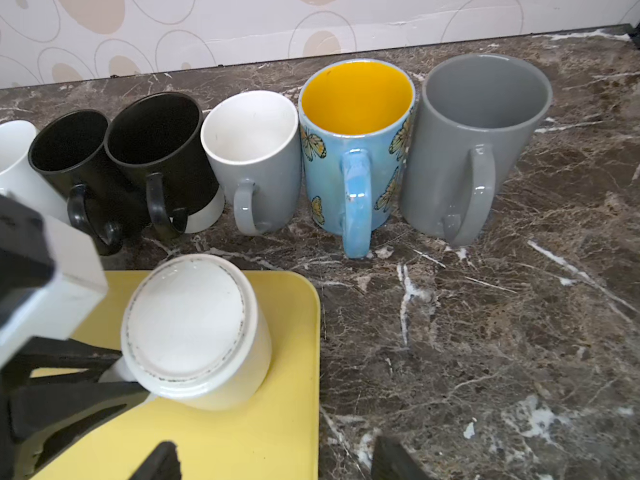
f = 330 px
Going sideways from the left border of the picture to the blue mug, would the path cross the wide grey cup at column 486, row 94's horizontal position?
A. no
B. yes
A

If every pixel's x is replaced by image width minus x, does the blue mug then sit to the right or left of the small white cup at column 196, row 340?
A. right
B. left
B

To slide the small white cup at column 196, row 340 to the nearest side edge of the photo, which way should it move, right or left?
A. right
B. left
B

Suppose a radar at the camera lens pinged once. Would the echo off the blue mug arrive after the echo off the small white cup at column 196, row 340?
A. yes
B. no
A

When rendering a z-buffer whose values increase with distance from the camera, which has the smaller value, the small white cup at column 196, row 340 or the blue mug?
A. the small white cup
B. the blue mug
A

